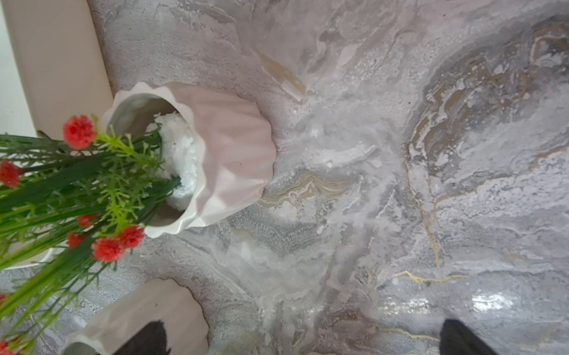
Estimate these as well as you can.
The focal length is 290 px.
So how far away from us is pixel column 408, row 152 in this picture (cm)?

Around 18.6 centimeters.

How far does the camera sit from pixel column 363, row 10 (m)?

Looks like 0.186 meters.

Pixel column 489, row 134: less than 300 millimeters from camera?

yes

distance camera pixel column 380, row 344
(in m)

Roughly 0.214 meters from the viewpoint.

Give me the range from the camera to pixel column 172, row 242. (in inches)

11.2 inches, roughly.

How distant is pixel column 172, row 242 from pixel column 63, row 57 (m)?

Around 0.171 meters.

